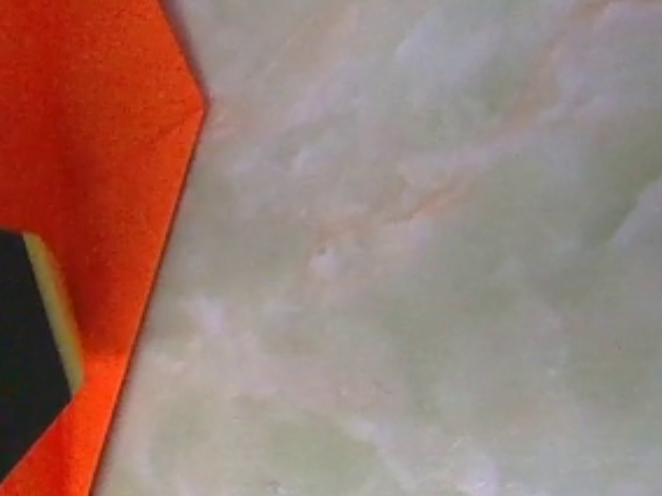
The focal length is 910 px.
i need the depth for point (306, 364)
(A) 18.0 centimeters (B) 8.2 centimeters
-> A
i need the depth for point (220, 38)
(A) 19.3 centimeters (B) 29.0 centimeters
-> A
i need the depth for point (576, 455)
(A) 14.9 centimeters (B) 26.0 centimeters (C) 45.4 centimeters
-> A
